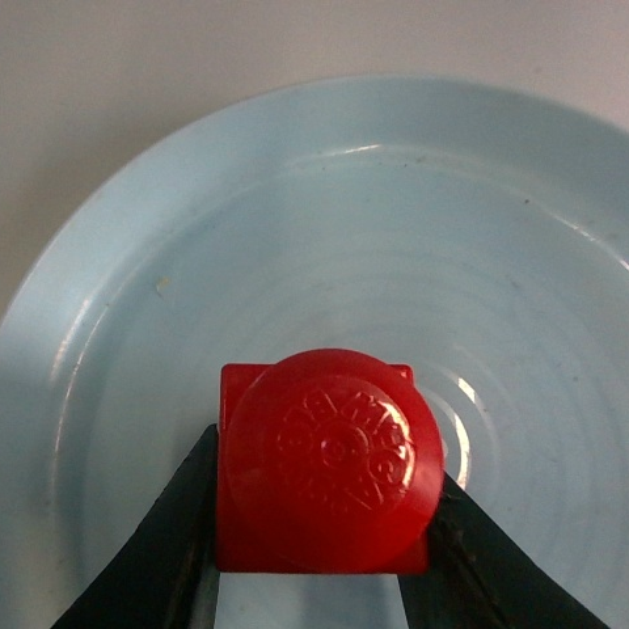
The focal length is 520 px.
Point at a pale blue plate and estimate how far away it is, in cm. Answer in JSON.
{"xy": [467, 232], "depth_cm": 13.8}
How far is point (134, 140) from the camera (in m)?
0.16
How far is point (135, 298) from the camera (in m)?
0.14
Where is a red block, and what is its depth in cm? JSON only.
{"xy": [330, 446], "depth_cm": 6.7}
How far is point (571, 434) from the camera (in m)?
0.12
